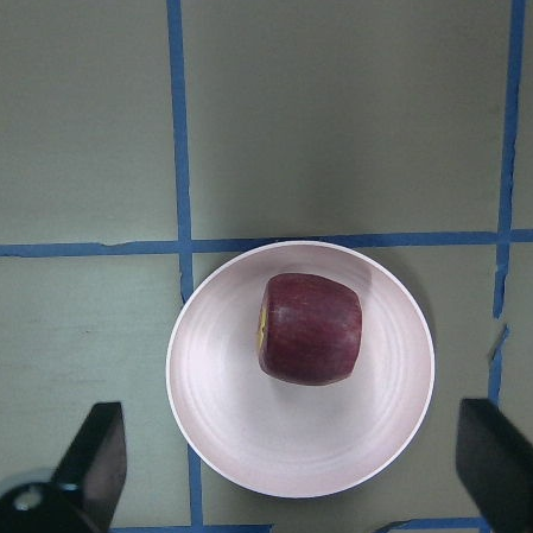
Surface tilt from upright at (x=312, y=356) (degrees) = 79 degrees
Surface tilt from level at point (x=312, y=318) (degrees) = 23 degrees
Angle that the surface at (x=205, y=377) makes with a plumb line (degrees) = 74 degrees
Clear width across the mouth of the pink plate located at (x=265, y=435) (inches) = 7.4 in
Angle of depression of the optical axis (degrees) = 81 degrees
